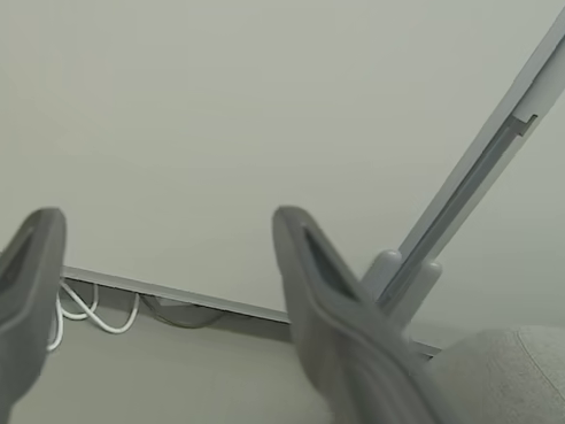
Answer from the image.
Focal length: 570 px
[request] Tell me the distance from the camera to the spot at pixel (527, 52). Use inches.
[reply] 30.8 inches
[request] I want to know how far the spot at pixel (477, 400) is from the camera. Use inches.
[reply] 24.4 inches
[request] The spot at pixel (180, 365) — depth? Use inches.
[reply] 33.4 inches
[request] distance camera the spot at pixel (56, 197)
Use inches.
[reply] 28.2 inches
